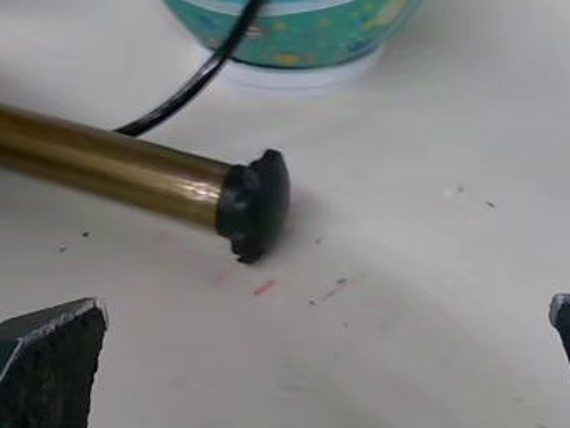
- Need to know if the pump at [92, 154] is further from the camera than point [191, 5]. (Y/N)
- N.
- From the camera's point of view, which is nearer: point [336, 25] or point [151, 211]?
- Point [151, 211].
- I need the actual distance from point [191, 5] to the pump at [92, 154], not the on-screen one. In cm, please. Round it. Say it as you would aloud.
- Eleven centimetres.
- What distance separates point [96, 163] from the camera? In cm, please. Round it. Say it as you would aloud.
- Twenty-eight centimetres.
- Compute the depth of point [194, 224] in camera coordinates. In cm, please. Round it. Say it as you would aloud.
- Twenty-seven centimetres.
